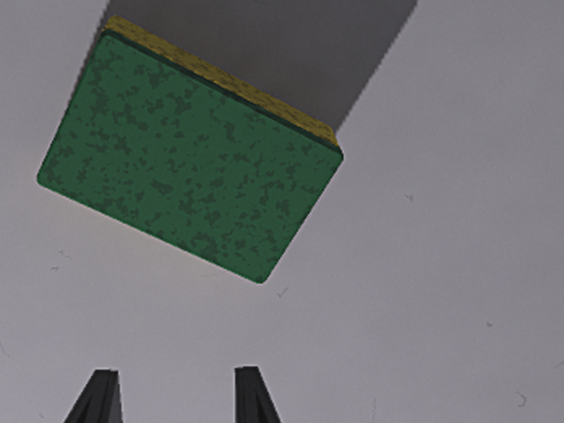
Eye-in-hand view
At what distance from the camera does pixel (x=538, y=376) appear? Roughly 0.365 metres from the viewpoint.
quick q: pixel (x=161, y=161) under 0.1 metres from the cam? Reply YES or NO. NO.
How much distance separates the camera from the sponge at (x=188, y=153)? About 0.270 metres.
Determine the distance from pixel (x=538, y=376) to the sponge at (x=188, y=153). Close to 0.204 metres.
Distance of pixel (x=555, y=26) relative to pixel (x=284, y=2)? They're about 0.100 metres apart.
